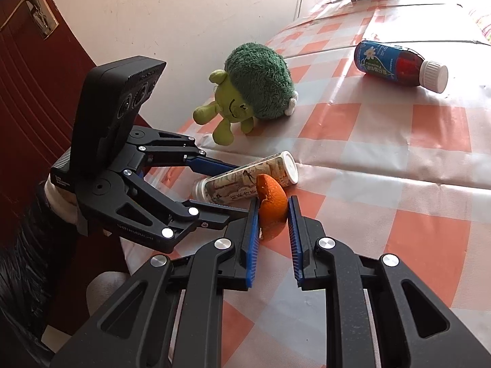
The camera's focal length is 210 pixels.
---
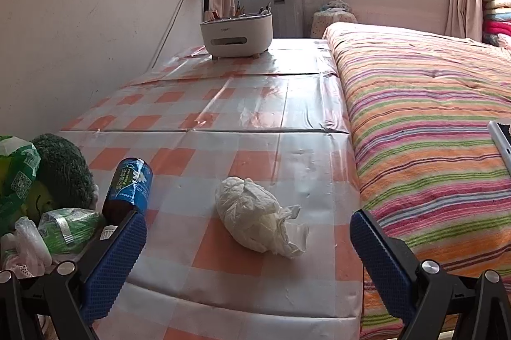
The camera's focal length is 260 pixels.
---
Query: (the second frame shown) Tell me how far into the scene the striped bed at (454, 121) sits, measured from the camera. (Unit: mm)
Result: Around 300 mm.
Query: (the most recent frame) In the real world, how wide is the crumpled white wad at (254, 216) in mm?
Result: Best guess: 47 mm.
